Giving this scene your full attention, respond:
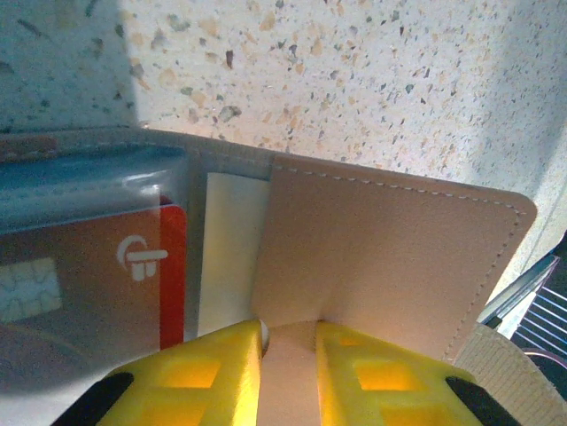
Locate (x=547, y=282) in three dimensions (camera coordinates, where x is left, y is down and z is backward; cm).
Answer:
(-45.0, 12.0, -58.2)

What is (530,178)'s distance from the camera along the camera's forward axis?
0.861ft

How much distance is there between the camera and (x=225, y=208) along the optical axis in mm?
75

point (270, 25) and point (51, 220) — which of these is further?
point (270, 25)

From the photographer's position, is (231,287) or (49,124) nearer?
(49,124)

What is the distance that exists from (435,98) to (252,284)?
102mm

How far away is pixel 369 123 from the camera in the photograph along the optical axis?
4.54 inches

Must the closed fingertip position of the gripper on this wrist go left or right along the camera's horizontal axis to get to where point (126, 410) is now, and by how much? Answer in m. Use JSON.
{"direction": "left", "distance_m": 0.026}

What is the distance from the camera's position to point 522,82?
0.175m

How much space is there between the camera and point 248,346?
7.4cm

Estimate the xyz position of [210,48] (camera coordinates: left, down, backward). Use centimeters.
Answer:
(1.5, -3.5, -7.2)

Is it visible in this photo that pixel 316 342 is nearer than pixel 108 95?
No

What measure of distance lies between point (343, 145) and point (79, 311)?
85 mm

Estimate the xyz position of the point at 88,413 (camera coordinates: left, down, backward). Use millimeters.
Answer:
(30, 31, -53)

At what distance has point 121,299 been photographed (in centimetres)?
6.5

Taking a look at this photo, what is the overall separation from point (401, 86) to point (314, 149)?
0.041m

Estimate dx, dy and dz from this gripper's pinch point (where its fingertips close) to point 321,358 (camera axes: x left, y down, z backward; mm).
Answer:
(-7, 0, 13)

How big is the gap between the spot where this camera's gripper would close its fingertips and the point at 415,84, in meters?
0.095

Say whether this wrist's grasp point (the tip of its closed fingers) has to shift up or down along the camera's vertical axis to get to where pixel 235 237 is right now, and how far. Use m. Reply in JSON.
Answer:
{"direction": "up", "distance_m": 0.029}

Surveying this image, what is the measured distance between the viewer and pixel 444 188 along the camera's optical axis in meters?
0.070

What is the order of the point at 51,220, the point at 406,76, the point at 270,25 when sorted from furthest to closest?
1. the point at 406,76
2. the point at 270,25
3. the point at 51,220

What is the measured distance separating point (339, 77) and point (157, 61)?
0.052 metres

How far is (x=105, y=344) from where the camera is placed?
0.067m

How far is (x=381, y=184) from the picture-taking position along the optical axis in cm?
7.1

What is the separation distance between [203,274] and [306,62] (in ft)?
0.194

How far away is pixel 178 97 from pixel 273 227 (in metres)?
0.034

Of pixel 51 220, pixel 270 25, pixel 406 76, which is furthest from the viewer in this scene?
pixel 406 76
